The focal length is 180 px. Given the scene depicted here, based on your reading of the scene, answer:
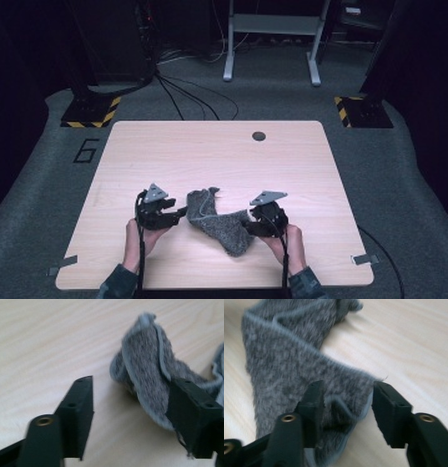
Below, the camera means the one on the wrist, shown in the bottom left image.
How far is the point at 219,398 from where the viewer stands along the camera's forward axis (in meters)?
0.17

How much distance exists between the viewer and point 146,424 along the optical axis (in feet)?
0.54

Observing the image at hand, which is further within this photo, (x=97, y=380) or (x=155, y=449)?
(x=97, y=380)

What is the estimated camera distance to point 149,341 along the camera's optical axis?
12.9 cm

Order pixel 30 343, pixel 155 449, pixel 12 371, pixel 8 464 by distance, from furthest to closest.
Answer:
1. pixel 30 343
2. pixel 12 371
3. pixel 155 449
4. pixel 8 464

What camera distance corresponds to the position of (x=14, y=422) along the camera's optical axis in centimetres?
15.6

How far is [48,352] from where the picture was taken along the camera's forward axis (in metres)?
0.20

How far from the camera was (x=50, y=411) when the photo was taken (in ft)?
0.54

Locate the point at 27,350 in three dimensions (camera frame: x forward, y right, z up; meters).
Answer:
(0.199, -0.093, 0.036)

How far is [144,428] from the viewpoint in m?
0.16

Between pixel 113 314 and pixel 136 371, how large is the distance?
15.6cm

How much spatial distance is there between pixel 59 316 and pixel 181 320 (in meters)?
0.17

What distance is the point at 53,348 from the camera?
204mm

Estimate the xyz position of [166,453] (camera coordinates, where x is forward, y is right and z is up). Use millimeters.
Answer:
(152, 46, -59)

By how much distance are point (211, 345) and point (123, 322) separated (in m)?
0.12

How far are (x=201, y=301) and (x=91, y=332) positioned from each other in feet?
0.63

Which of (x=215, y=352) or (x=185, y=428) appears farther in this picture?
(x=215, y=352)

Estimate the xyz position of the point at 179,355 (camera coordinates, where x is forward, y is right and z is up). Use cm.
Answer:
(21.4, 8.1, 3.3)

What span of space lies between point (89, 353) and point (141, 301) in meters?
0.13

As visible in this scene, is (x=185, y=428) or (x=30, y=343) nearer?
(x=185, y=428)

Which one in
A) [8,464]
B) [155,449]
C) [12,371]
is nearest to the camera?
[8,464]

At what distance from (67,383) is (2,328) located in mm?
111

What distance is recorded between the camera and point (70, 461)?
0.14m
